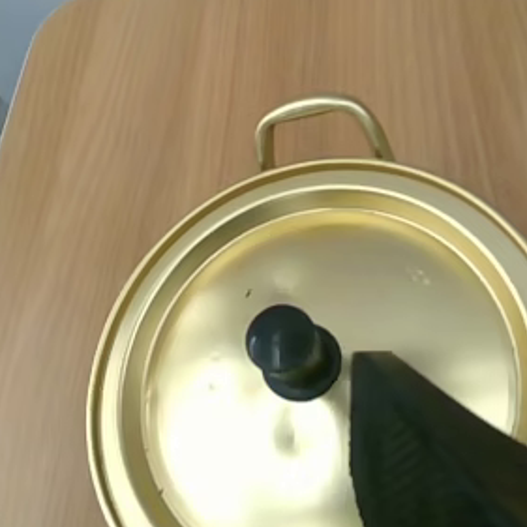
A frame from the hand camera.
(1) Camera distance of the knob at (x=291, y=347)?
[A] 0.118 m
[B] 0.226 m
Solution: [B] 0.226 m
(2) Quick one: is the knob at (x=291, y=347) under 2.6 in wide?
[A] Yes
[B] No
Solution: [A] Yes
